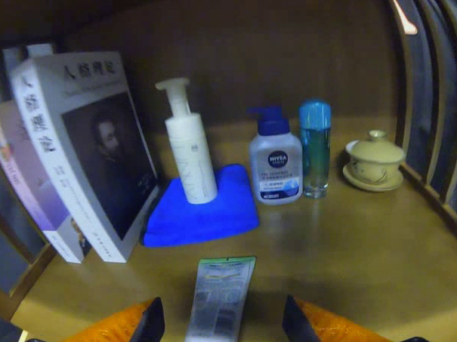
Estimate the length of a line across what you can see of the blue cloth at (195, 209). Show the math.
Real span: about 13.0 cm
Opposite edges: (148, 221), (251, 195)
Span in the image = sqrt((251 - 148)^2 + (221 - 195)^2) = 106 px
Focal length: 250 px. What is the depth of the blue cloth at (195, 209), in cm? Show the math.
Distance = focal length * real span / span in the image = 250 * 13.0 / 106 = 30.7 cm
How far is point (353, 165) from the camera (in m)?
0.307
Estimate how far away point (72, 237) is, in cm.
26.1
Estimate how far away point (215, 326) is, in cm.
16.5
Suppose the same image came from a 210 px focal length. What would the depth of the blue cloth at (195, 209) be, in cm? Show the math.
Distance = focal length * real span / span in the image = 210 * 13.0 / 106 = 25.8 cm
